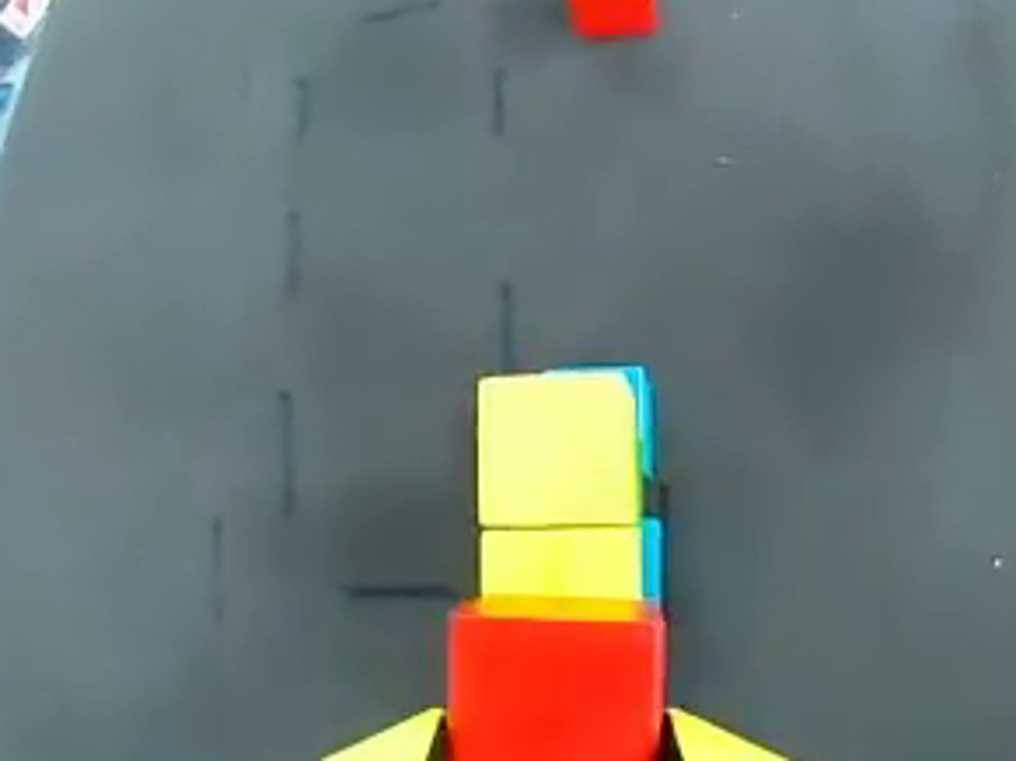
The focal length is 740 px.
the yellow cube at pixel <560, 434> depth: 14.6 centimeters
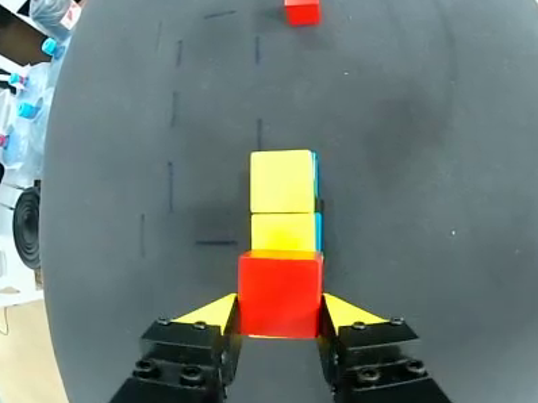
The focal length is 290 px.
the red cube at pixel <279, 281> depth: 10.9 centimeters
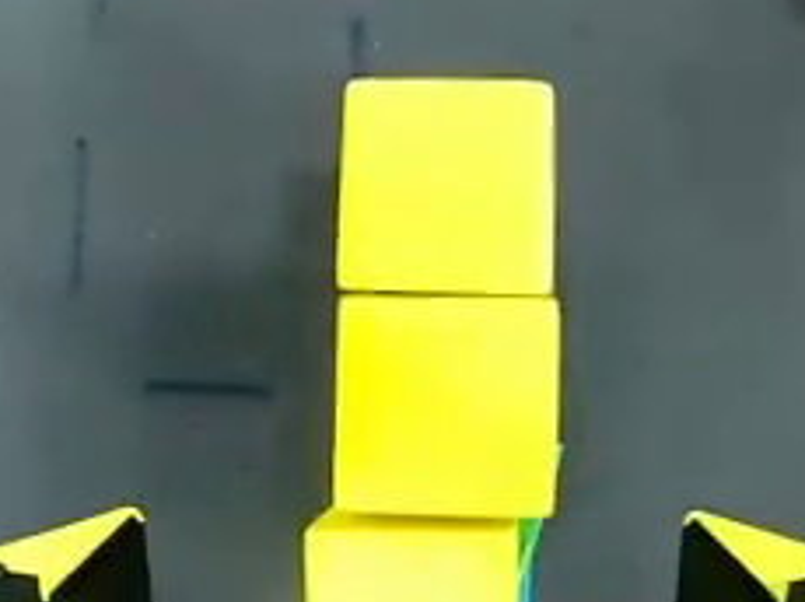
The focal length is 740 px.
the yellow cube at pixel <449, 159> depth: 10.3 centimeters
